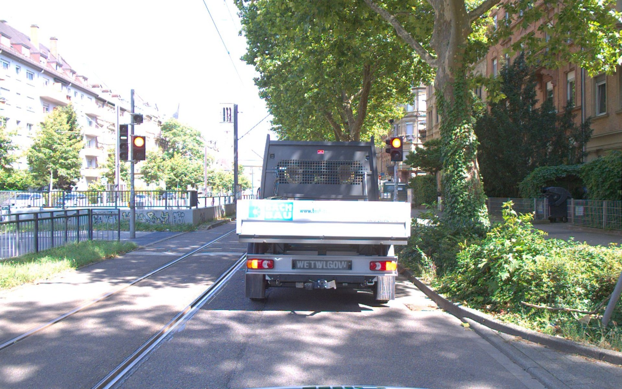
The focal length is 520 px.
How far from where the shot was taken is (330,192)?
28.4ft

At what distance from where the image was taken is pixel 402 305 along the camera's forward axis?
6.82 m

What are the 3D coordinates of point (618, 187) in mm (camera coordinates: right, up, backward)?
(9663, 105, -16715)

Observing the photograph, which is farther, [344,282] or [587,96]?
[587,96]

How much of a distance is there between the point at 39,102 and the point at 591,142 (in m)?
58.7

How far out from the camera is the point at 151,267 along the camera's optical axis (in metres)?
10.6

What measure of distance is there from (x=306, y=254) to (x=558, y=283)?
129 inches

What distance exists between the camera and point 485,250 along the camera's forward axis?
7503mm

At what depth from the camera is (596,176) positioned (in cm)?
1732

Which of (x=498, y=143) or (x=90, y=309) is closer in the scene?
(x=90, y=309)

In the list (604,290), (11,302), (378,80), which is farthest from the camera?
(378,80)

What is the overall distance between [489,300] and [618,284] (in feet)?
4.76

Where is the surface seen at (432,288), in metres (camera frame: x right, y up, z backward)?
(1.79, -1.41, -8.03)

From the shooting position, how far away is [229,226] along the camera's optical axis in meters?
23.7

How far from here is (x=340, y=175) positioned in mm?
8653

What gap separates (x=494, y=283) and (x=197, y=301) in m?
3.94

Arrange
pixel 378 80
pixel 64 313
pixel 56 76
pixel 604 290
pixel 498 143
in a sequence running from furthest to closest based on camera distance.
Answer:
pixel 56 76 > pixel 378 80 > pixel 498 143 > pixel 64 313 > pixel 604 290

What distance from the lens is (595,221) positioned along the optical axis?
17789 millimetres

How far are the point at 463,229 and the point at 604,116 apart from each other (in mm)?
21478

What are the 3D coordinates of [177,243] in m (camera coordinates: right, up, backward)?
(-4.08, -1.47, -15.38)

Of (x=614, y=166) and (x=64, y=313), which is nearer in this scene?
(x=64, y=313)

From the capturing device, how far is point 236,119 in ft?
116

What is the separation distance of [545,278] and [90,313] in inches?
217
